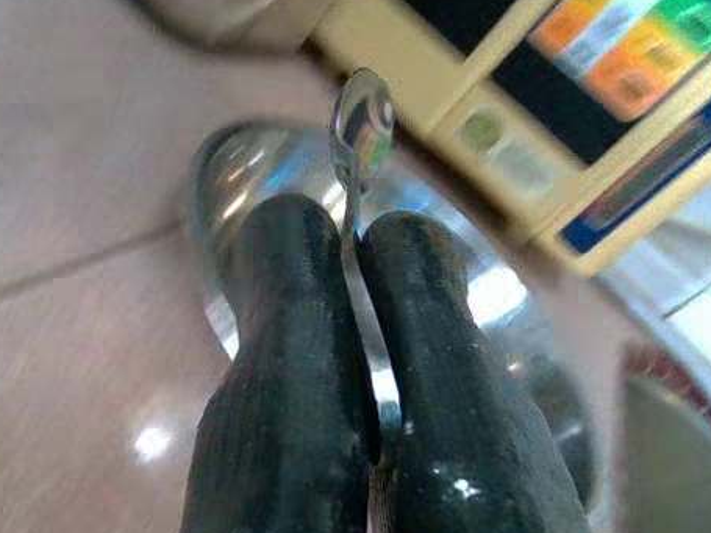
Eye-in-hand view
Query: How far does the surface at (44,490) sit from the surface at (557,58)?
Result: 11.4 inches
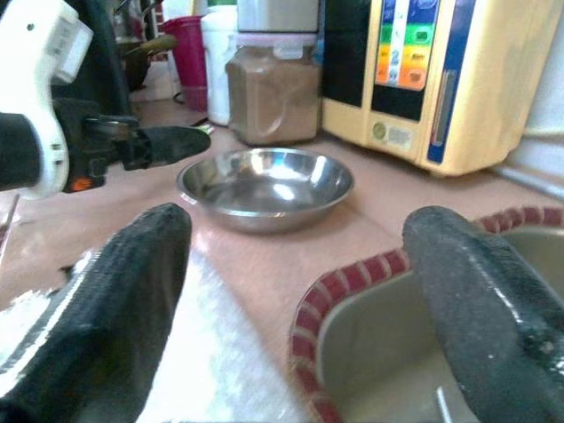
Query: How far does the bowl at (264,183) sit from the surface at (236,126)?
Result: 6.7 inches
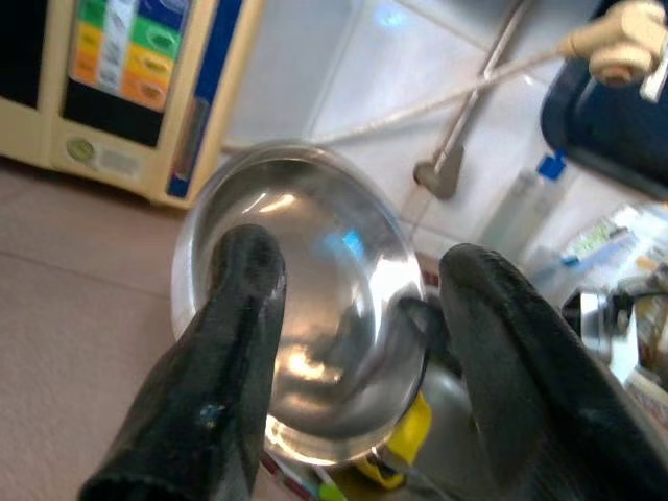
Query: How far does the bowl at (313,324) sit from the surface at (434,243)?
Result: 16.2 inches
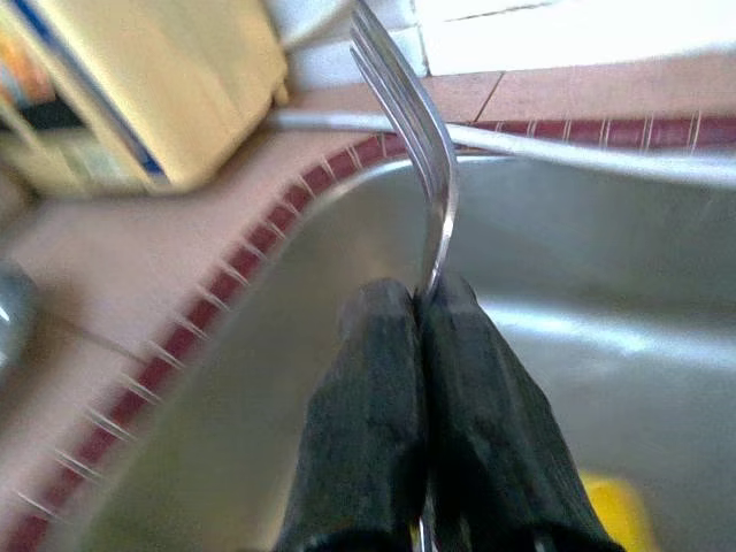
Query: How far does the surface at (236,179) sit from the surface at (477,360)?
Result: 11.2 inches
